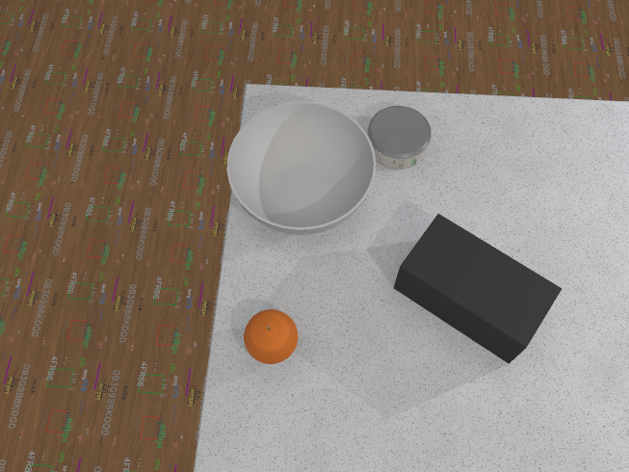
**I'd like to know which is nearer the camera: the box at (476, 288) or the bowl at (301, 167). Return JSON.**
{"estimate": "box"}

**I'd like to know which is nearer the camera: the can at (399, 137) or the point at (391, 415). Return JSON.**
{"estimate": "point at (391, 415)"}

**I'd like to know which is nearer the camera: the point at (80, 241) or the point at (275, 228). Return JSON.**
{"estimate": "point at (275, 228)"}

